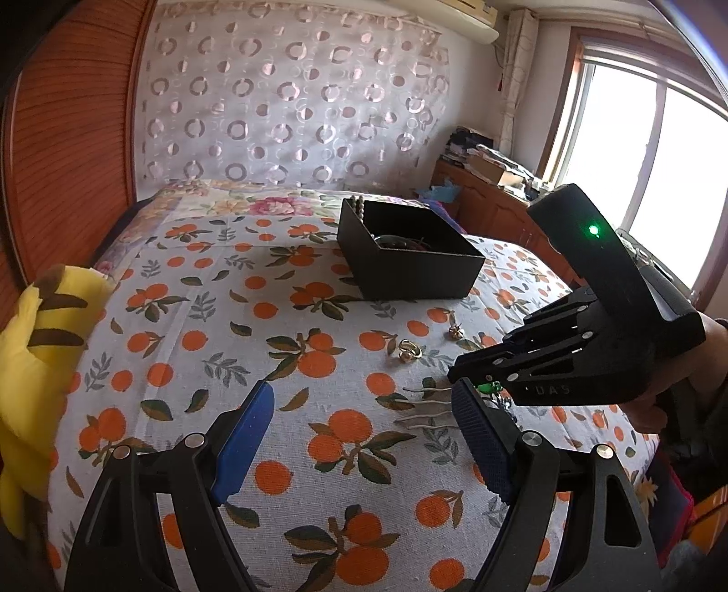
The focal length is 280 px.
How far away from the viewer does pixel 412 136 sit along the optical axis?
6.174 ft

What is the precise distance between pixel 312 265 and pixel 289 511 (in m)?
0.239

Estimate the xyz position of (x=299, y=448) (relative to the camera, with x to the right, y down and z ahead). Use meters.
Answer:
(-0.038, 0.081, 0.147)

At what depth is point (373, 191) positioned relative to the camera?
2.138 metres

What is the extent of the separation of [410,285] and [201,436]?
0.231m

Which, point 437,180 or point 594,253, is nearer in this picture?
point 594,253

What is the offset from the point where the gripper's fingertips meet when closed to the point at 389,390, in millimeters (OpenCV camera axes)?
(18, 22, 64)

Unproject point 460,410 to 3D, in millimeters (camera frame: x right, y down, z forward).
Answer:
(40, 41, 105)

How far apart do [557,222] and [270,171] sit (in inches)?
83.28

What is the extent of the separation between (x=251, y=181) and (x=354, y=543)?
85.46 inches

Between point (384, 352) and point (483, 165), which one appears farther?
point (483, 165)

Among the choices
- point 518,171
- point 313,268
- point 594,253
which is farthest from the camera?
point 518,171

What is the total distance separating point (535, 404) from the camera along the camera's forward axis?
4.59 inches

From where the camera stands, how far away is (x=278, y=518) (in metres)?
0.112

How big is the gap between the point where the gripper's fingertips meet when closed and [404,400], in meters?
0.073

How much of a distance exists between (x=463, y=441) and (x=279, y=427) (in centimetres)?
12.4

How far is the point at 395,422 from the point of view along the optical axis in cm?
17.5

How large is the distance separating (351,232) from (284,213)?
859mm

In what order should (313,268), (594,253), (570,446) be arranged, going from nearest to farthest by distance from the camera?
(594,253)
(570,446)
(313,268)

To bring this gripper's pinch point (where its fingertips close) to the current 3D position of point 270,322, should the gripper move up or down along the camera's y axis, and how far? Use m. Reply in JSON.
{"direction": "up", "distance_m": 0.024}

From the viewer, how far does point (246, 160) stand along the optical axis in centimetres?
168.3

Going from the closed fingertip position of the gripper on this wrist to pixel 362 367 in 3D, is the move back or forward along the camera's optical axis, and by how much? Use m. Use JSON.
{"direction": "forward", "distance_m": 0.076}

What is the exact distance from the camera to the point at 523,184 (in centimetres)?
159.2

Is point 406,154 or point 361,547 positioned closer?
point 361,547

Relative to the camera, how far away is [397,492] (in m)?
0.137

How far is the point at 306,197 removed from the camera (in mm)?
1207

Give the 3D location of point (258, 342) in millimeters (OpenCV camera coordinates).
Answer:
(-80, 24, 201)
